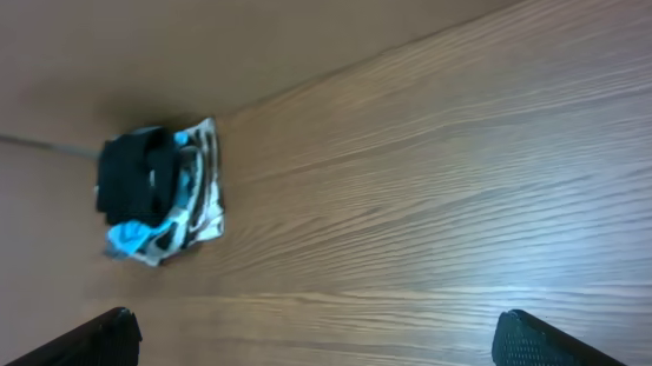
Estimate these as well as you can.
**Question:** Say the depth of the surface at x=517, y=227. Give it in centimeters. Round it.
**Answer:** 47

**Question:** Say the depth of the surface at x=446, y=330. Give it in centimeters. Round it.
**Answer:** 48

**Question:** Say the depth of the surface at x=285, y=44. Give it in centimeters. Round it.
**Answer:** 59

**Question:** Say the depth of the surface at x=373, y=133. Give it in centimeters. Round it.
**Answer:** 61

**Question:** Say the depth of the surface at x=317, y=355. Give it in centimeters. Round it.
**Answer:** 57

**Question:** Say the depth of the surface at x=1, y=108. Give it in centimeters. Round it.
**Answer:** 71

